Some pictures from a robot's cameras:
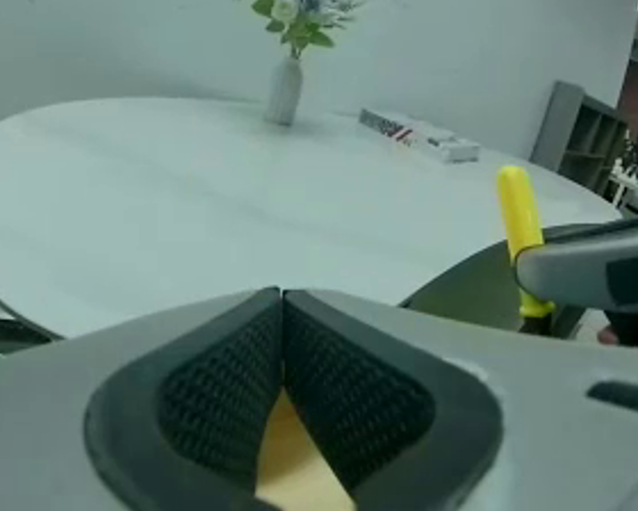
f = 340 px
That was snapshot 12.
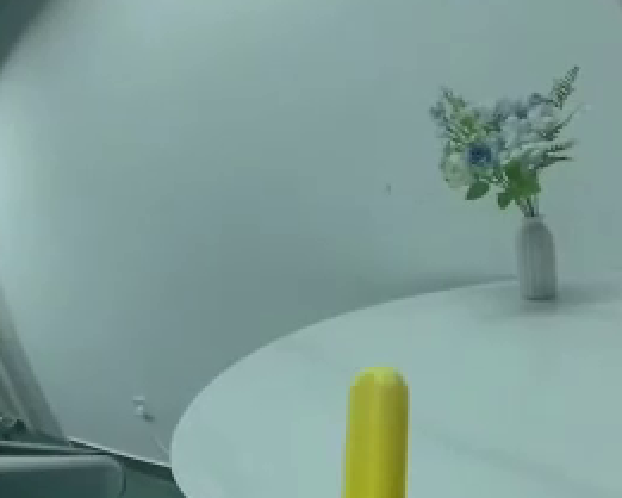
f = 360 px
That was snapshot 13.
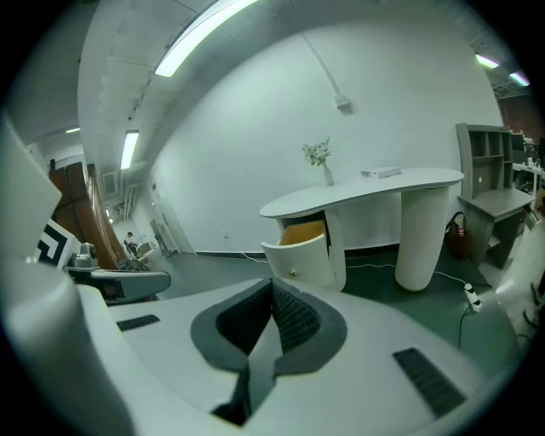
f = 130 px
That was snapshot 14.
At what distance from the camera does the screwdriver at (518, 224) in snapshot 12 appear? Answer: 179 mm
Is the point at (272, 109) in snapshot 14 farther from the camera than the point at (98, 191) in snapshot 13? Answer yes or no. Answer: no
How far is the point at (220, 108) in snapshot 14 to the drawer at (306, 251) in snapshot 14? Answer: 1620 mm
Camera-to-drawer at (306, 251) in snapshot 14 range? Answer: 414 mm
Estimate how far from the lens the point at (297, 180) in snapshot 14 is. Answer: 1089 mm
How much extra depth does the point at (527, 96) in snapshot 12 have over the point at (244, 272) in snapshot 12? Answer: 879 mm
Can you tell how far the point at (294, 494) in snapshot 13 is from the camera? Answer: 220 mm
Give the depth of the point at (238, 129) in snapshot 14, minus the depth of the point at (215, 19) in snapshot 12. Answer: 572 mm
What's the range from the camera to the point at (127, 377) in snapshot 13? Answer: 1423 mm
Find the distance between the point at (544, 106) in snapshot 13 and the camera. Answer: 395 mm
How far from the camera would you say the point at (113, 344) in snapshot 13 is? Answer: 1419 mm
